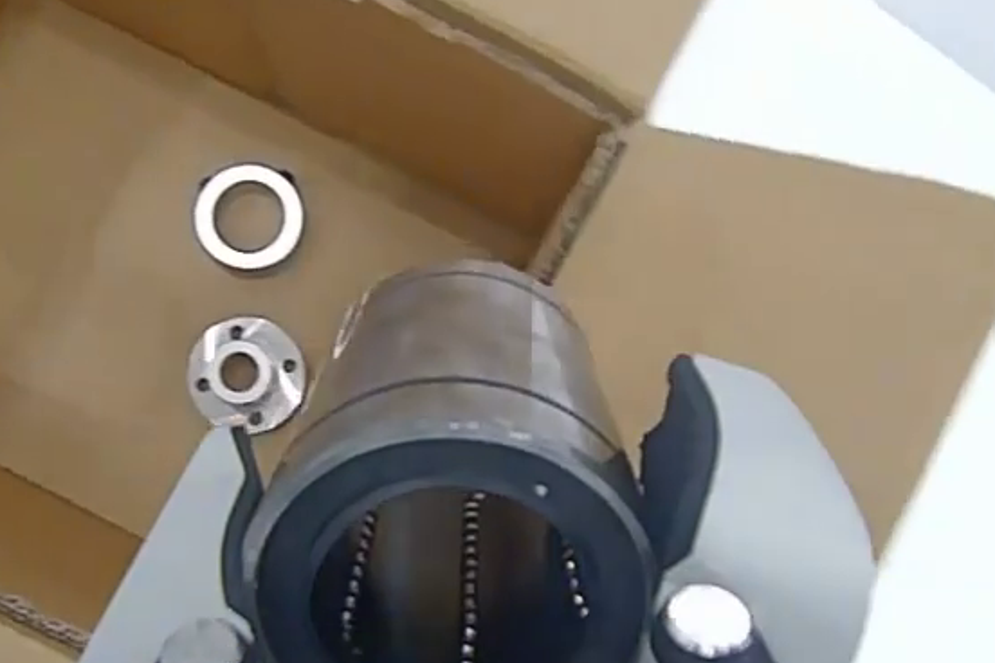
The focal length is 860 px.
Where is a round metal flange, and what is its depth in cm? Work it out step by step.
Position in the image: (219, 186)
Opposite edges: (193, 217), (303, 217)
Apparent size = 303 - 193 = 110 px
Physical size: about 5.2 cm
Depth = focal length * physical size / apparent size = 860 * 5.2 / 110 = 40.7 cm
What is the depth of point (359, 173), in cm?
42.4
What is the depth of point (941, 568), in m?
0.45
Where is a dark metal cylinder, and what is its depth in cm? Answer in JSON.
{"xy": [451, 570], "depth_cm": 11.3}
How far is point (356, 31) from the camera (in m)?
0.31
